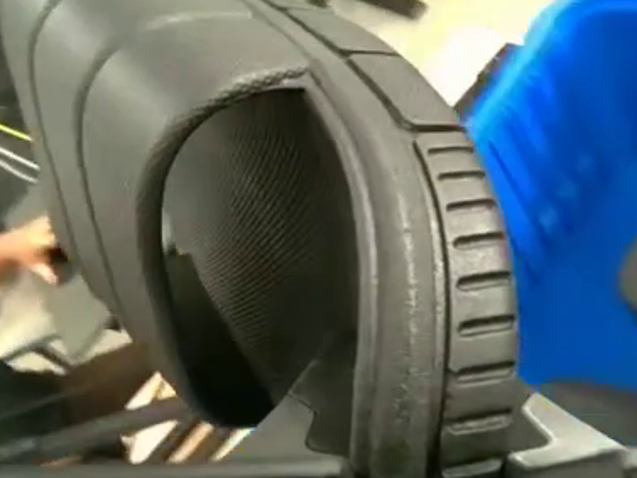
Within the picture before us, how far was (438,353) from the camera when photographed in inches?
2.59

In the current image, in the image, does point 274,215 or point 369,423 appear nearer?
point 369,423

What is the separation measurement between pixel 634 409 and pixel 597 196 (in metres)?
0.207

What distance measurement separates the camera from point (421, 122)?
80 millimetres

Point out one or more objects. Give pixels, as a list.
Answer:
- wide strap [136, 53]

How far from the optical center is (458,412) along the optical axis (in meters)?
0.064

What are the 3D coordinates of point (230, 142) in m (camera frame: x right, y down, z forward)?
(-0.023, -0.026, 0.149)

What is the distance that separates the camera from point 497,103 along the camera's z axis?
408 millimetres

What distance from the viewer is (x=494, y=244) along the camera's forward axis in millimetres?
71

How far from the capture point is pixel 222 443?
651 mm

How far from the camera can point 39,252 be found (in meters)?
0.986

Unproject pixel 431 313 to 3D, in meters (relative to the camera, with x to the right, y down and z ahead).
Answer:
(0.014, 0.009, 0.066)

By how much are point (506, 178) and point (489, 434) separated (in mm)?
398

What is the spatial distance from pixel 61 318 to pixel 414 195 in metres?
0.954

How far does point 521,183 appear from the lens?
1.468 feet

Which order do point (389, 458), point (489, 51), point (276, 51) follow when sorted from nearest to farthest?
point (389, 458) → point (276, 51) → point (489, 51)

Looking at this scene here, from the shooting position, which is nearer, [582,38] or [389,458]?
[389,458]
